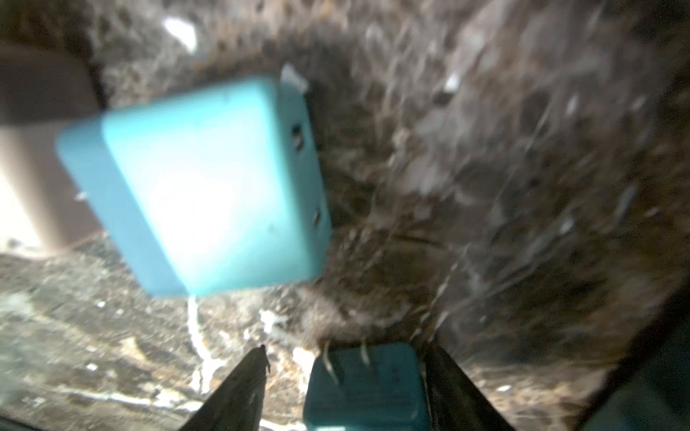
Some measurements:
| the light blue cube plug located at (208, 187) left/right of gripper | left |
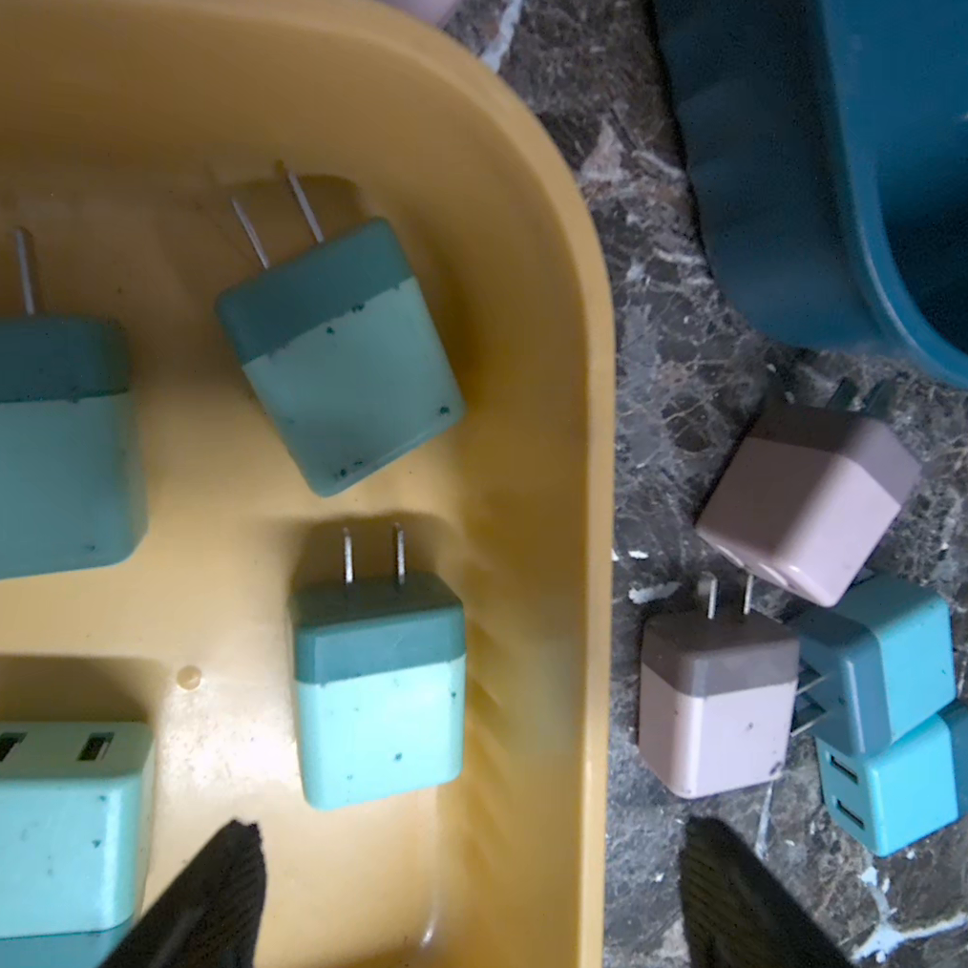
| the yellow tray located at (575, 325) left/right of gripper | right |
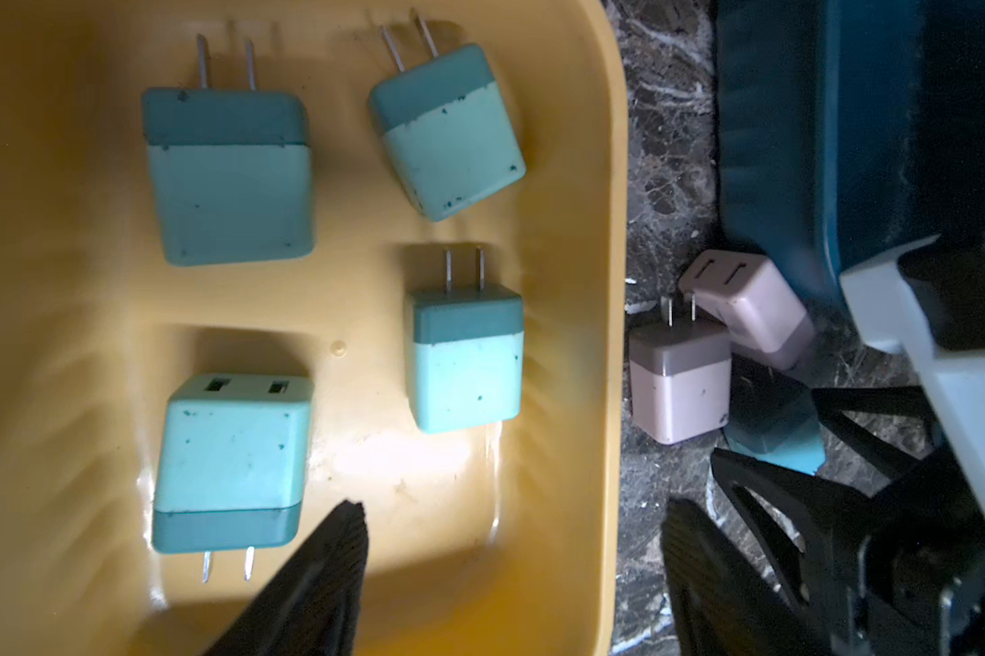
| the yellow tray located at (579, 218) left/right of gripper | right |
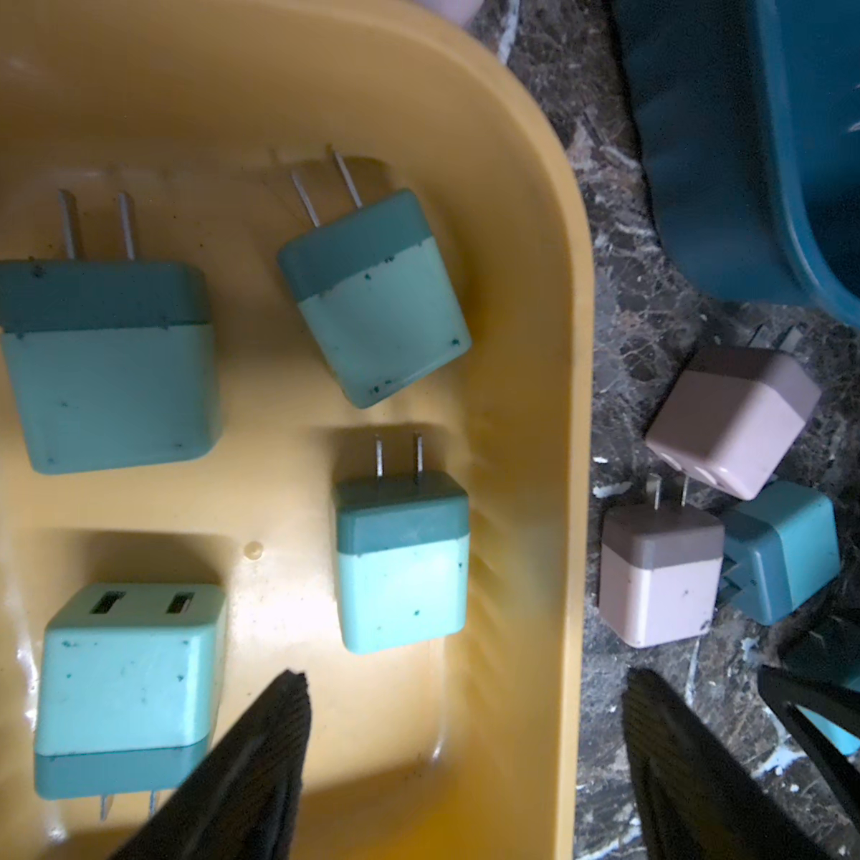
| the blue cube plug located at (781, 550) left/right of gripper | right |
